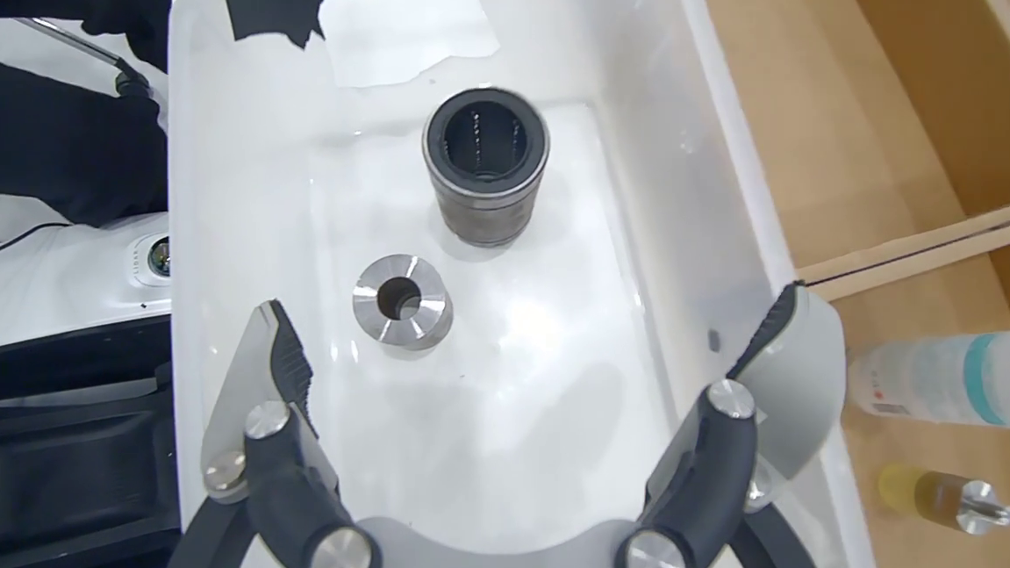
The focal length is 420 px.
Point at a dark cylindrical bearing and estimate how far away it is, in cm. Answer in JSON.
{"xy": [486, 141], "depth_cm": 18.6}
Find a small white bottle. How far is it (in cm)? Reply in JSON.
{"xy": [923, 386], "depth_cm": 17.2}
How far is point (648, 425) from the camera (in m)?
0.214
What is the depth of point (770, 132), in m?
0.250
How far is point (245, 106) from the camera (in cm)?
18.3
